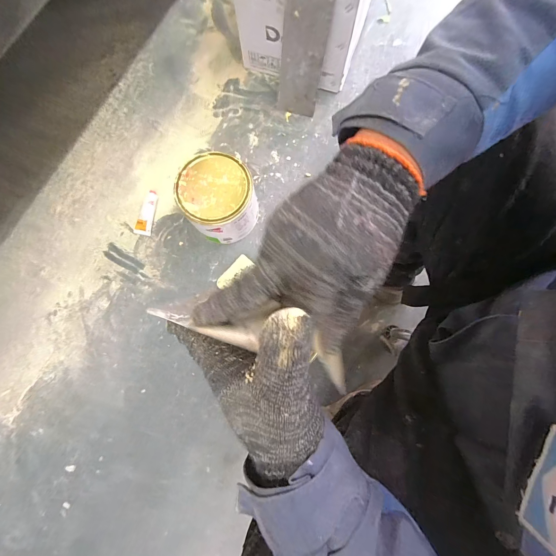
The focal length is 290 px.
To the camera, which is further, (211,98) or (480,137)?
(211,98)

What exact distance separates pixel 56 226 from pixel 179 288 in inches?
14.29

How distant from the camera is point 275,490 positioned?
0.170 metres

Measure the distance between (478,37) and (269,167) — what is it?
0.593 meters

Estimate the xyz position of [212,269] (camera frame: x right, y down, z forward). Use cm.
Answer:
(-15.8, -2.1, 69.5)

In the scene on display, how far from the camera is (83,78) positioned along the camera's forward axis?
0.816m

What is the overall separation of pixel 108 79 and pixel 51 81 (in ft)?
0.548

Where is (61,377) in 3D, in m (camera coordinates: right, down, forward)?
(-0.498, 0.228, 0.660)

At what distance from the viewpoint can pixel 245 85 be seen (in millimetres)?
792

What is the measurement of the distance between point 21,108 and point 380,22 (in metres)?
1.020

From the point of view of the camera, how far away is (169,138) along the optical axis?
0.767m

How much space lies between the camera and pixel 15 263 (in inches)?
28.01

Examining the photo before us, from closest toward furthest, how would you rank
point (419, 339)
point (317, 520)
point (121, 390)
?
point (317, 520), point (419, 339), point (121, 390)

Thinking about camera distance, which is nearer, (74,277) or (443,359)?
(443,359)

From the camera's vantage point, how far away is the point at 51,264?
27.92 inches

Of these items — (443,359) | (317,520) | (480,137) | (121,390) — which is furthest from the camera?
(121,390)

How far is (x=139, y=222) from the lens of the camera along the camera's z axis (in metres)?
0.708

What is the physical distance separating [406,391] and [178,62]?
963 mm

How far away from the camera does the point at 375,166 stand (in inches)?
6.98

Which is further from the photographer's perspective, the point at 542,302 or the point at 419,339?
the point at 419,339

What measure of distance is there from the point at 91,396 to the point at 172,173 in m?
0.564

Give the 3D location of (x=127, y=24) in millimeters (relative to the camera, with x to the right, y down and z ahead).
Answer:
(-448, -755, 857)

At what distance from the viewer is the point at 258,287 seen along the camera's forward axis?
7.45 inches
